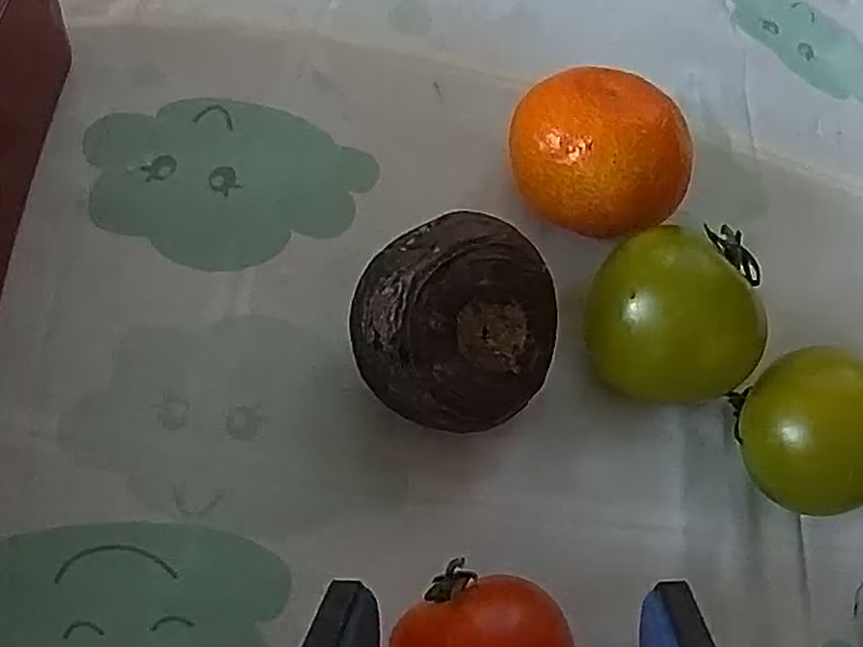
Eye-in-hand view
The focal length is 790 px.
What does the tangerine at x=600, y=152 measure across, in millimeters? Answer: 39 millimeters
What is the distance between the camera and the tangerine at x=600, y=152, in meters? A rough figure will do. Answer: 0.15 meters
